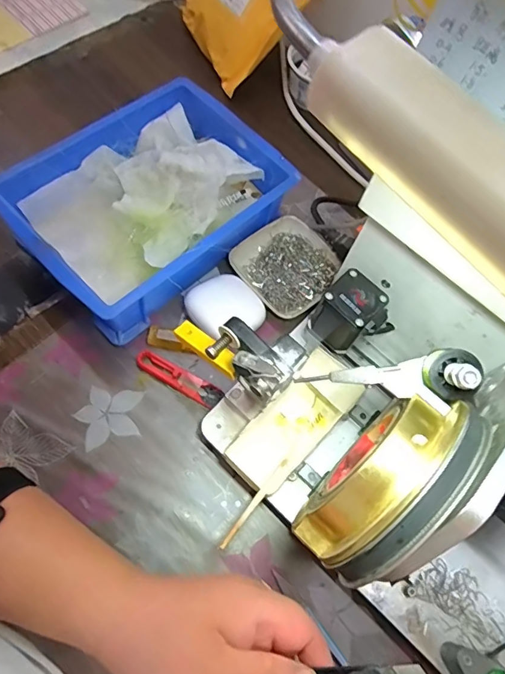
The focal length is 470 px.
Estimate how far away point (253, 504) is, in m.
0.354
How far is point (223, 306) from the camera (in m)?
0.434
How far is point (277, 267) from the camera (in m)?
0.475
